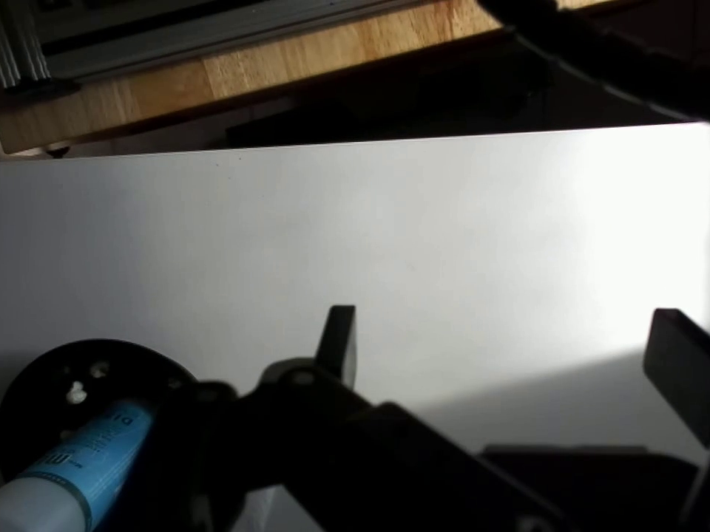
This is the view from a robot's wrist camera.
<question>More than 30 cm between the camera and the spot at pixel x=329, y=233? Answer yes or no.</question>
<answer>yes</answer>
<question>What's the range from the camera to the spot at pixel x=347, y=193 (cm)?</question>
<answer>approximately 45.1 cm</answer>
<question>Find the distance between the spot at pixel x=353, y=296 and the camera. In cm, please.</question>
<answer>approximately 46.5 cm</answer>
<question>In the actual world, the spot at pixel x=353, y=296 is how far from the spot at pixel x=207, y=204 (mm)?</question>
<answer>approximately 144 mm</answer>
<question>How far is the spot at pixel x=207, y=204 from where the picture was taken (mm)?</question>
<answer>approximately 464 mm</answer>
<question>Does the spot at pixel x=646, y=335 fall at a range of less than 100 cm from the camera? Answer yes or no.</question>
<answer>yes</answer>
